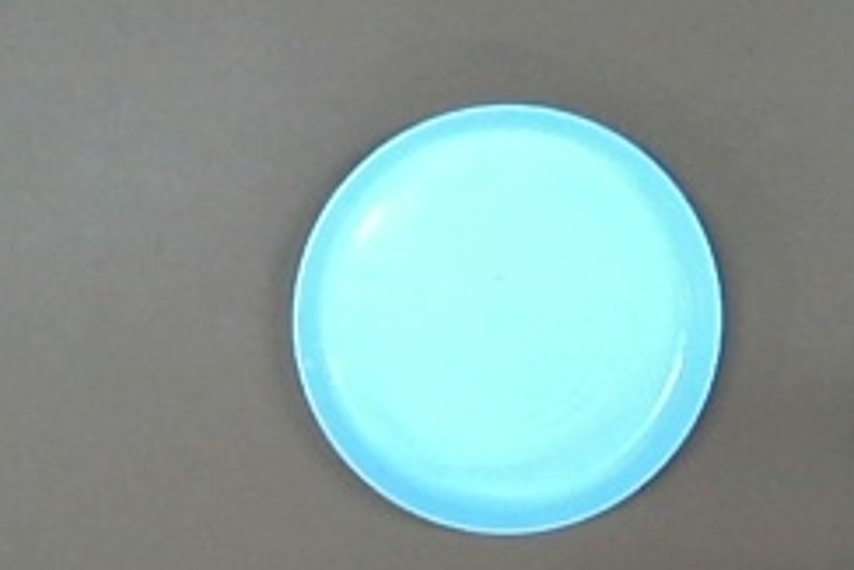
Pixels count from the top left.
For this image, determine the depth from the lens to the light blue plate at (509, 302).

60.2 cm

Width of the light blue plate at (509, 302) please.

18.4 cm

